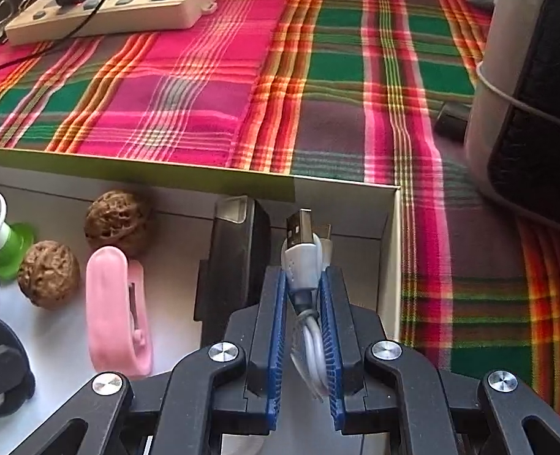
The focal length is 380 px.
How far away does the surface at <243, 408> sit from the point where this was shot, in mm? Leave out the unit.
71
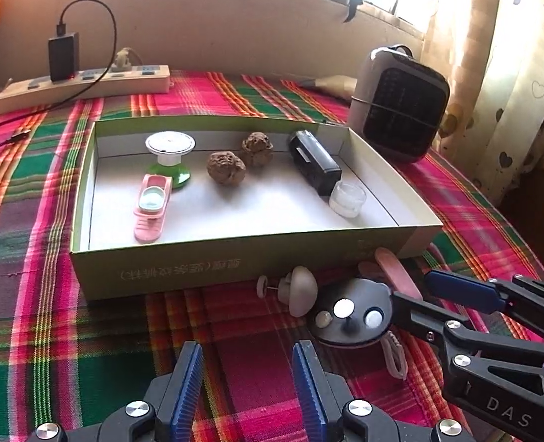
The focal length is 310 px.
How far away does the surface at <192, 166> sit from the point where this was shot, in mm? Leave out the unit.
238
